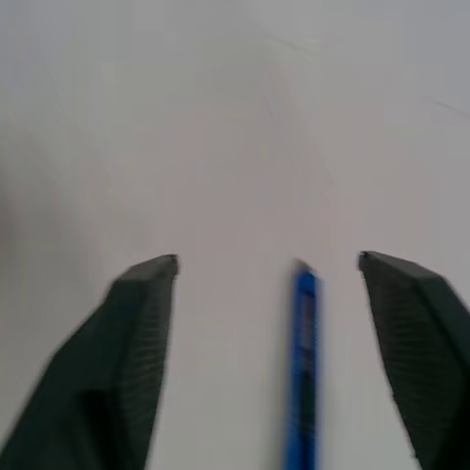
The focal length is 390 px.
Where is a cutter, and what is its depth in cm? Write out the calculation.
Pixel: (304, 366)
Endpoints: (290, 367), (318, 367)
Size in the image = 318 - 290 = 28 px
Physical size ≈ 1.4 cm
Depth = focal length · physical size / size in the image = 390 · 1.4 / 28 = 19.5 cm
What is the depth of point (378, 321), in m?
0.092
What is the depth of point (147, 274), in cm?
7.9
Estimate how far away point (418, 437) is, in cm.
7.0
